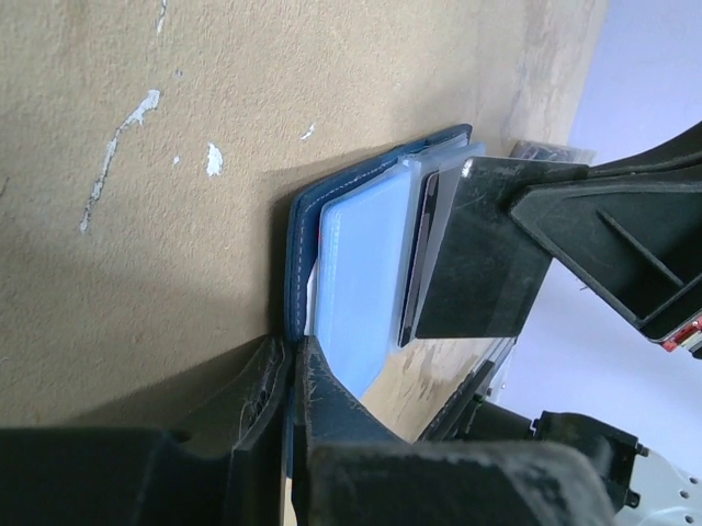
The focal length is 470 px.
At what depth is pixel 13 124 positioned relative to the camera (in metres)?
0.07

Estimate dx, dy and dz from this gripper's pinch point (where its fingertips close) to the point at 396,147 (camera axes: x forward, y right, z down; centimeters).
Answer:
(3.8, 3.5, -7.1)

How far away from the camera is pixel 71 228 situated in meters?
0.08

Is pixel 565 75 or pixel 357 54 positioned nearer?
pixel 357 54

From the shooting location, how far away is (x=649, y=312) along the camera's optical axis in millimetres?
202

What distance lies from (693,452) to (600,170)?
642 millimetres

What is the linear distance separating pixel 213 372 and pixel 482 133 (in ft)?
0.72

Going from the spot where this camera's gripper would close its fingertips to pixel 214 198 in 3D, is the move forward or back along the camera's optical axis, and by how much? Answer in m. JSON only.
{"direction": "back", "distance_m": 0.038}

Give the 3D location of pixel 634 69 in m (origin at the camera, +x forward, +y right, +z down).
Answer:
(0.597, 0.345, -0.236)

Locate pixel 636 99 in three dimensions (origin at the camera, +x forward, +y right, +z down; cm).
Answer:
(60.0, 34.9, -20.1)

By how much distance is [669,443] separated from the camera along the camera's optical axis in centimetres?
66.0

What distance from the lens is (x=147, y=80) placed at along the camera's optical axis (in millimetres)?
85

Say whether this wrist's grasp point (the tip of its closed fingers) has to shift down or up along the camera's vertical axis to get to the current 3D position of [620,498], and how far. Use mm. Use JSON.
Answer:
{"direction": "down", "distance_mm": 165}

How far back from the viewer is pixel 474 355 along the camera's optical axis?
0.50 m

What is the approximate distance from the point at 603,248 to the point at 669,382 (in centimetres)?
57.4

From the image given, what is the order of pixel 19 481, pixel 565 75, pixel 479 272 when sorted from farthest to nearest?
pixel 565 75
pixel 479 272
pixel 19 481

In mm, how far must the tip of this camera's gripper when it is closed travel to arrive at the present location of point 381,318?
55

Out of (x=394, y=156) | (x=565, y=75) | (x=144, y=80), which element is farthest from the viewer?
(x=565, y=75)

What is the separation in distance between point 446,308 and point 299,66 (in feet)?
0.42

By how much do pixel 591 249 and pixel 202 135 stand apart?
6.46 inches

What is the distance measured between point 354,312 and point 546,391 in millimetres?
662

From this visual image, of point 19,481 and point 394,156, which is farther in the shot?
point 394,156

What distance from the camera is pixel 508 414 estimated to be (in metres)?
0.48

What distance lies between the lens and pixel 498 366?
2.097 feet

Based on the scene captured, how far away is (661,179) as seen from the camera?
185 millimetres

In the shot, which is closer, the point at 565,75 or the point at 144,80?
the point at 144,80

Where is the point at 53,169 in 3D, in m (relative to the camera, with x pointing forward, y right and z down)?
(0.075, -0.050, -0.016)
